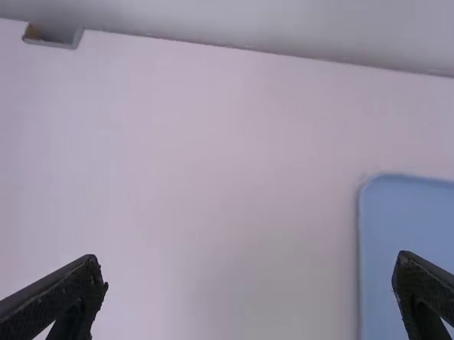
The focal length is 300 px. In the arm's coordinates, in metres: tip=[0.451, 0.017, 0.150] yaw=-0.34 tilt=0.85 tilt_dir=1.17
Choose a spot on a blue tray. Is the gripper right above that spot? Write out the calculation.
Blue tray: pixel (436, 219)
Spot straight below the gripper: (234, 279)
Gap right in the image ≈ 0.199 m
Gap up in the image ≈ 0.053 m
Image right, in the arm's axes = (cos(yaw), sin(yaw)) = (cos(-0.34), sin(-0.34)) = (0.943, -0.333)
Image up, in the arm's axes = (-sin(yaw), cos(yaw)) = (0.333, 0.943)
Move = gap right · image right + gap up · image up = 0.199 · (0.943, -0.333) + 0.053 · (0.333, 0.943) = (0.205, -0.016) m
Target = tip + move = (0.451, 0.017) + (0.205, -0.016) = (0.656, 0.001) m
Length of the move = √(0.205² + (-0.016)²) = 0.206 m
Lined up (within 0.02 m)? 0.206 ≥ 0.02, so no
